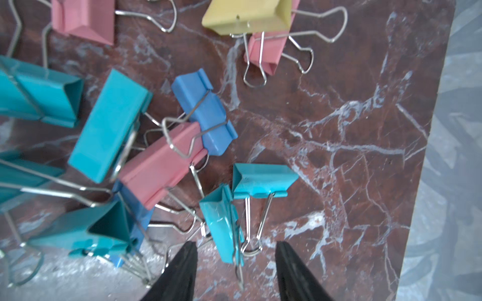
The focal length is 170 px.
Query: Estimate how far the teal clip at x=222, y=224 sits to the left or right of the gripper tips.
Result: 0.4 inches to the left
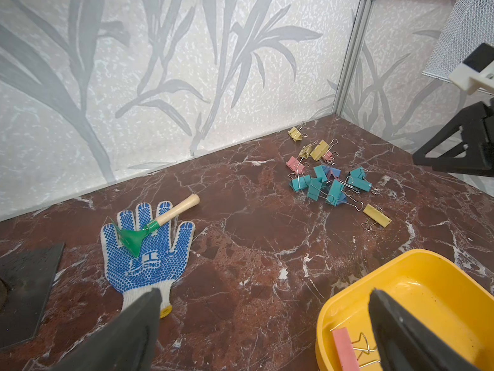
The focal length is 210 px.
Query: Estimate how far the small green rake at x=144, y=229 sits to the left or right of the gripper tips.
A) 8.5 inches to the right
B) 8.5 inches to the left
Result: B
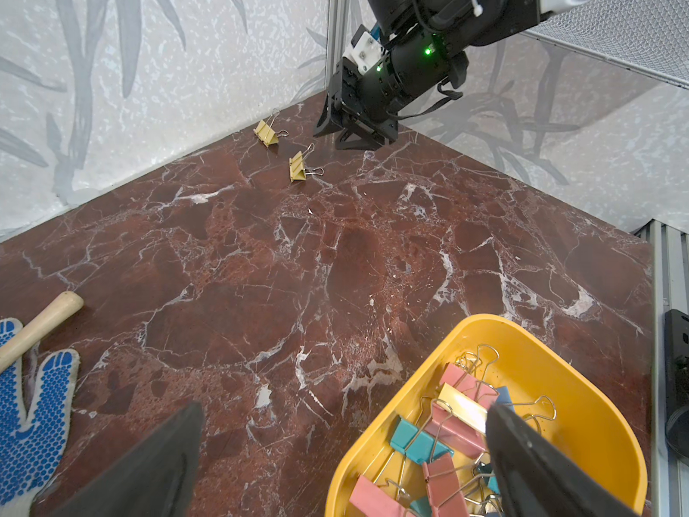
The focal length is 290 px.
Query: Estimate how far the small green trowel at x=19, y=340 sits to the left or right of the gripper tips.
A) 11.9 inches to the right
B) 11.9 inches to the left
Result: B
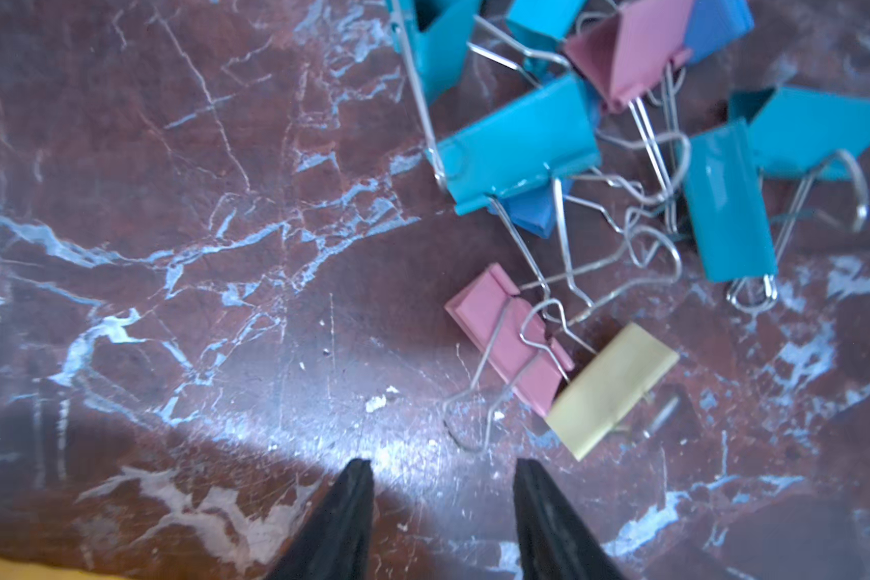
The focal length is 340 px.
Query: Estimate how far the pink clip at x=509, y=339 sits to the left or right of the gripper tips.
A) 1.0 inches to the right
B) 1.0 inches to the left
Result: A
